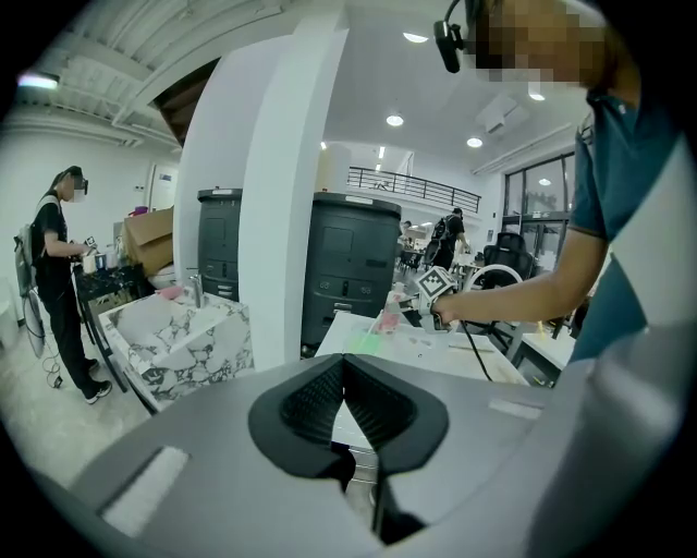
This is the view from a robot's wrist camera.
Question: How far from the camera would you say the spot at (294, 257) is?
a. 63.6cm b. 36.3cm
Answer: a

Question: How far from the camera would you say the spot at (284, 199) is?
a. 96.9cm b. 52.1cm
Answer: b

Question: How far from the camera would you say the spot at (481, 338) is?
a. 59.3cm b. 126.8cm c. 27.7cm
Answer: a

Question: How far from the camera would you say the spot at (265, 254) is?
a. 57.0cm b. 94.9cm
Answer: a

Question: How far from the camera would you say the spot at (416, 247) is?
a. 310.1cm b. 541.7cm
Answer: b

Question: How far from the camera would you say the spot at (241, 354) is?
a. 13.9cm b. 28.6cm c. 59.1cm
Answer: c

